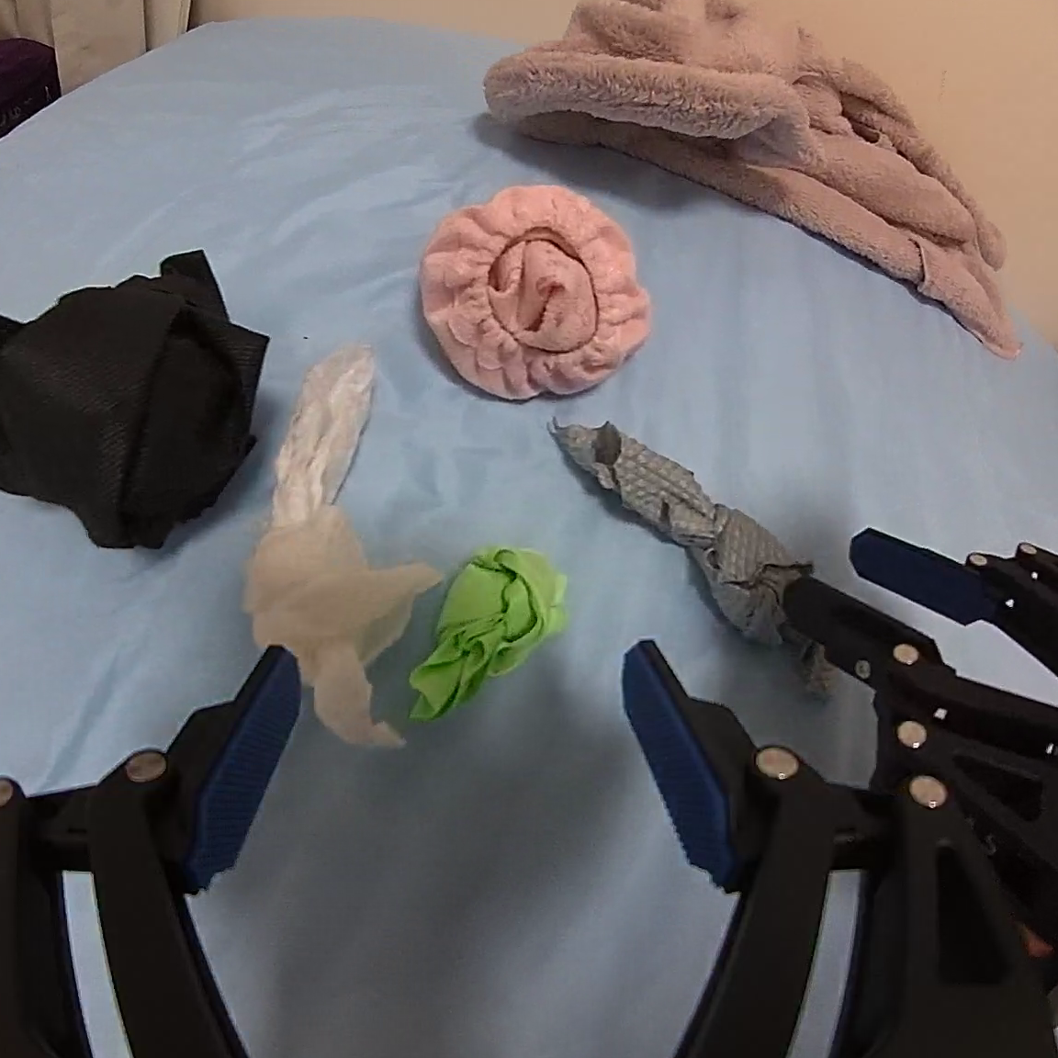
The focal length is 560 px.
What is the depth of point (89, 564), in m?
0.165
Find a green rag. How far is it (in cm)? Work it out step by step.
Pixel: (504, 602)
Endpoints: (446, 597), (507, 670)
Size in the image = √((507 − 446)² + (670 − 597)²) = 95 px
True size ≈ 2.9 cm
Distance = focal length × true size / size in the image = 560 × 2.9 / 95 = 17.1 cm
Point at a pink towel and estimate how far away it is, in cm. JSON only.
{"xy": [535, 300], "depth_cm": 17.5}
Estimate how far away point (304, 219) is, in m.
0.260
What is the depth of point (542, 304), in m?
0.176
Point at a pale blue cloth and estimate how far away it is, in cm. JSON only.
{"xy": [464, 917], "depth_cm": 13.3}
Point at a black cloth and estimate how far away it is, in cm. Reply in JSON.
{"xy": [122, 399], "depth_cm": 12.0}
